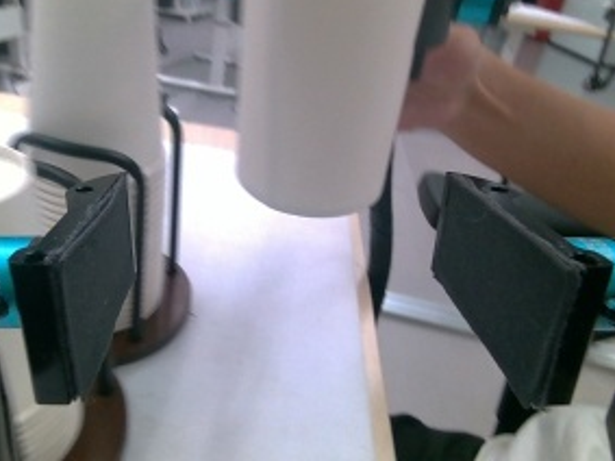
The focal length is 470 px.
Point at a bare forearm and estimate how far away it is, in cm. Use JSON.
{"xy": [613, 164], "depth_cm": 30.5}
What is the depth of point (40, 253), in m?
0.072
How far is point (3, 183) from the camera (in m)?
0.156
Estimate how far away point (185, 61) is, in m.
3.222
